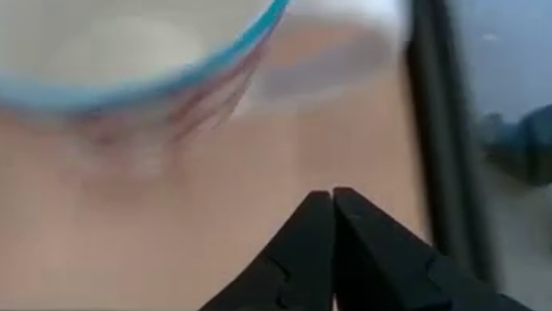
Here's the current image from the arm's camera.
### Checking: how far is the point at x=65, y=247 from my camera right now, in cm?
17.4 centimetres from the camera.

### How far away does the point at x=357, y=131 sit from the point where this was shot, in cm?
Looks like 20.9 centimetres.

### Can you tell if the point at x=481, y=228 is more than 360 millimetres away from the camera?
no

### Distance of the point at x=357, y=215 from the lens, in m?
About 0.092 metres.

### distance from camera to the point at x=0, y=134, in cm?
17.9 centimetres from the camera.

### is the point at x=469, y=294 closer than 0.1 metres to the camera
yes

